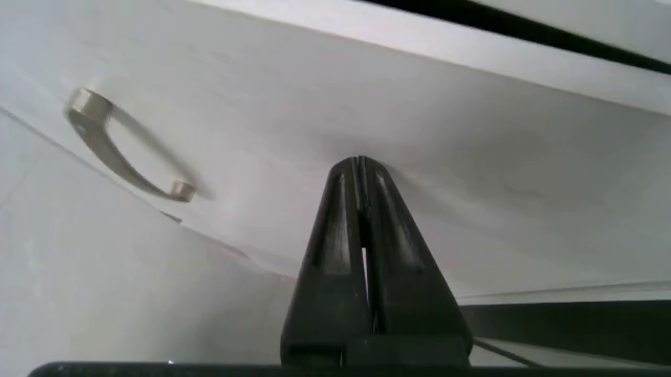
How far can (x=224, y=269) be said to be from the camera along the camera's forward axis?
0.890 m

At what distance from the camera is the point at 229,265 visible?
0.889m
